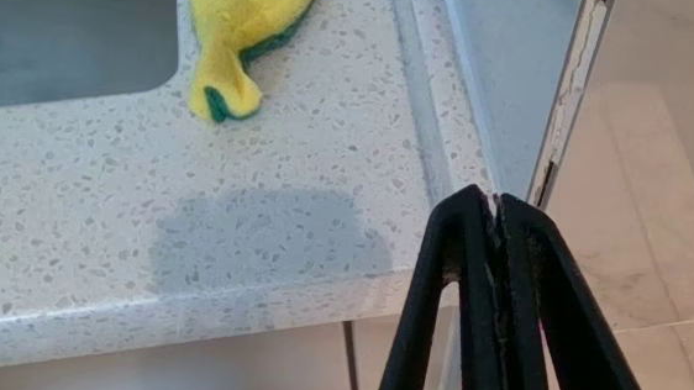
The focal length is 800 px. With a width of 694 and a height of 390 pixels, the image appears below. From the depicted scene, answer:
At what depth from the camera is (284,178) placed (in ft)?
1.076

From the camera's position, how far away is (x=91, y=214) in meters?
0.323

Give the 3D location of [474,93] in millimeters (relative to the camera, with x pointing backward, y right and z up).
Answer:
(-295, 48, 37)

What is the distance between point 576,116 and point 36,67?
54.1 cm

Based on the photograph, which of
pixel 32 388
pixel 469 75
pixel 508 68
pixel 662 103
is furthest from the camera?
pixel 32 388

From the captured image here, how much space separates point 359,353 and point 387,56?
0.444 ft

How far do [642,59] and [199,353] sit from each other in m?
0.244

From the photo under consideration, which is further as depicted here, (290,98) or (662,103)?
(290,98)

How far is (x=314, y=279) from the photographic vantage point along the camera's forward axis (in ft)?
1.005

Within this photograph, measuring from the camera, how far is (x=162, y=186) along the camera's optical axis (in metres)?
0.328

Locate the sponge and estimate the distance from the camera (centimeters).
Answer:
(247, 14), 34.9 centimeters

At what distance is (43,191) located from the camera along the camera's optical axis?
1.078ft

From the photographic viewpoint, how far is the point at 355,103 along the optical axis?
0.346 metres

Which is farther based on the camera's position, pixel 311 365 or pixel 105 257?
pixel 311 365

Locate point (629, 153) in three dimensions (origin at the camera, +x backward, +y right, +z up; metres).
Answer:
(-0.213, 0.077, 0.011)

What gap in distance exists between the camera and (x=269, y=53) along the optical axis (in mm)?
361

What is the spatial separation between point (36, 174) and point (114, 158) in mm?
31

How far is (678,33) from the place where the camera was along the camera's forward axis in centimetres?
17.7
